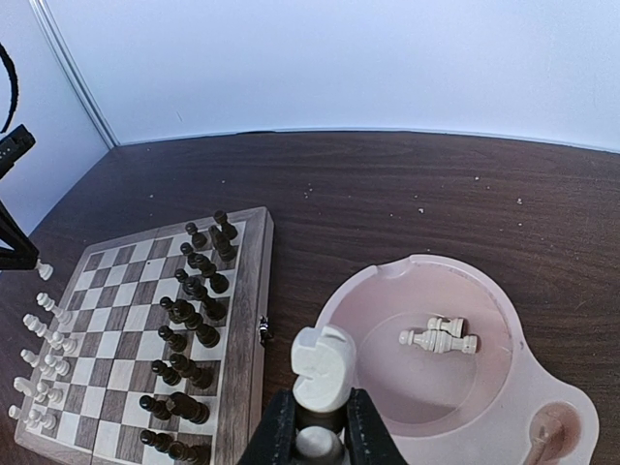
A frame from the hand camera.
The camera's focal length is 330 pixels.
> Tell me the distance from the viewpoint to the point at x=174, y=129. Round it.
66 cm
> How far would I have to move to get from the point at x=335, y=387 to the point at x=516, y=24 in a straight line? Round it.
45 cm
> From the camera's point of view, is the point at x=516, y=24 more than 20 cm away? (Y/N)
Y
> So which is further, the point at x=335, y=387 or the point at x=488, y=327?
the point at x=488, y=327
> From the point at x=367, y=18, how far is the point at x=174, y=129? Round it.
48 cm
> Taking depth into account, what's the distance between the point at x=503, y=42 and the point at x=69, y=214? Round it.
81 cm
